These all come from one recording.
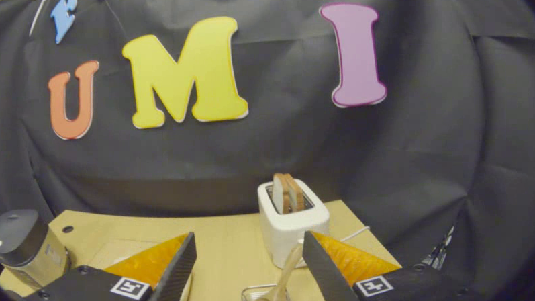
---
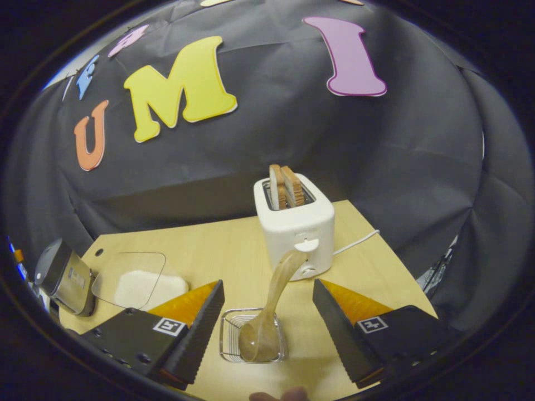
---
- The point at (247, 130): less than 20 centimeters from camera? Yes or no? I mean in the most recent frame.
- No.
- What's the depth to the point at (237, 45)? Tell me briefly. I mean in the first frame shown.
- The point at (237, 45) is at a depth of 49.5 centimeters.
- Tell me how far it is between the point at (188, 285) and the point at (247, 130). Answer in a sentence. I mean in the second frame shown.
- The direct distance between the point at (188, 285) and the point at (247, 130) works out to 42.4 centimeters.
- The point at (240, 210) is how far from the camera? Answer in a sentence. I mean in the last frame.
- In camera coordinates, the point at (240, 210) has a depth of 56.0 centimeters.
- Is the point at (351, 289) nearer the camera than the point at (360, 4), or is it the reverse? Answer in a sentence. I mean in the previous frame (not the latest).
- Between the point at (351, 289) and the point at (360, 4), the one that comes first in depth is the point at (351, 289).
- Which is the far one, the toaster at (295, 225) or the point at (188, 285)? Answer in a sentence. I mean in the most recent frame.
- In terms of distance to the camera, between the toaster at (295, 225) and the point at (188, 285) the larger belongs to the point at (188, 285).
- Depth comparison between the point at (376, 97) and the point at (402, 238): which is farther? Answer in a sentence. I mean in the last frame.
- Of the point at (376, 97) and the point at (402, 238), the one farther from the camera is the point at (402, 238).
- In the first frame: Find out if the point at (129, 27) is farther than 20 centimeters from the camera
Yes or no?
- Yes.
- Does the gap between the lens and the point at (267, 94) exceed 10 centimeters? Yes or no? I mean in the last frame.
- Yes.
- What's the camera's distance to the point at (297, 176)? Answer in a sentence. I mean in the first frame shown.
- The picture puts the point at (297, 176) at a depth of 60.2 centimeters.
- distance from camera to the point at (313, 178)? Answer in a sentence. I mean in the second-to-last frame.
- Along the camera's viewing axis, the point at (313, 178) is 61.2 centimeters out.
